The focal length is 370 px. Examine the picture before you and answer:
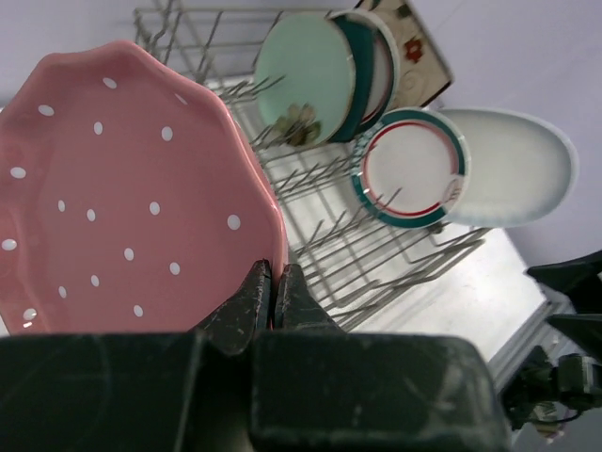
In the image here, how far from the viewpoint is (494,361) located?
72.9 cm

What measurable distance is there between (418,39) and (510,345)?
63.0cm

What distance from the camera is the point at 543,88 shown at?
79.6 centimetres

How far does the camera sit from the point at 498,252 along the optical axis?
861mm

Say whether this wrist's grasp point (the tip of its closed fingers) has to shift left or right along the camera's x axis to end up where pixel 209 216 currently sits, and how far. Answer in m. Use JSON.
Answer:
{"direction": "left", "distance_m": 0.032}

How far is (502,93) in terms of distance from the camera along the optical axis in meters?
0.856

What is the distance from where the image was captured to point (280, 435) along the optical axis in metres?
0.030

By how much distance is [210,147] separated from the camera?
15.9cm

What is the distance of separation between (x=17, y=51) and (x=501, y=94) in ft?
3.036

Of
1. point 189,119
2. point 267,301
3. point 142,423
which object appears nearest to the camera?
point 142,423

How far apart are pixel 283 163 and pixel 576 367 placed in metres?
0.634

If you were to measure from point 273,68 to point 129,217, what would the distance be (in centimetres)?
48.5

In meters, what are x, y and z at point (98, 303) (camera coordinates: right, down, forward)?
(-0.102, 0.039, 0.191)

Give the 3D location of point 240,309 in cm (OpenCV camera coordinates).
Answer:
(-1.4, 2.0, 9.5)

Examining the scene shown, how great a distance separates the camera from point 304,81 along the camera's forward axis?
56.1 centimetres

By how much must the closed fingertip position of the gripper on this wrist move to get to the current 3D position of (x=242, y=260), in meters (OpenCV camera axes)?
(-0.017, -0.004, 0.008)

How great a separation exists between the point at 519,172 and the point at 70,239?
0.624m

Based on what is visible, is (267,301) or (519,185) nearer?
(267,301)

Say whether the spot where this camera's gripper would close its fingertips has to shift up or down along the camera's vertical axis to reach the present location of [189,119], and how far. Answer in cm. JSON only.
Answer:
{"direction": "up", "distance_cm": 6.5}

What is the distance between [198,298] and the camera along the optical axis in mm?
169

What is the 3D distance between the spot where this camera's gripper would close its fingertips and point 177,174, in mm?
67

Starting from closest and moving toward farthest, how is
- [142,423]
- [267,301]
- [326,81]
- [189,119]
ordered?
[142,423] < [267,301] < [189,119] < [326,81]

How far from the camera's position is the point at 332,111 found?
54.6 cm

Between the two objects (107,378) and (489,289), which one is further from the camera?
(489,289)

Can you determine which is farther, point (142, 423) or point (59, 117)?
point (59, 117)

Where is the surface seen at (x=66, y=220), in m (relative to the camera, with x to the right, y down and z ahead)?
(-0.123, -0.005, 0.198)
